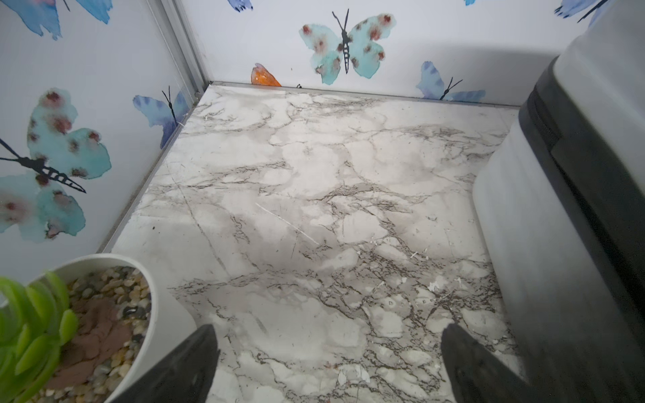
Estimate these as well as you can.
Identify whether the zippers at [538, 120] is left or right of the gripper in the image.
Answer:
Should be right.
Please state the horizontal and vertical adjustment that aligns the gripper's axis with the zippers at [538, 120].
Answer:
Move 6.6 inches right and 2.5 inches up.
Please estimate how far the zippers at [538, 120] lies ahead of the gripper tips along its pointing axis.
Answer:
4.9 inches ahead.
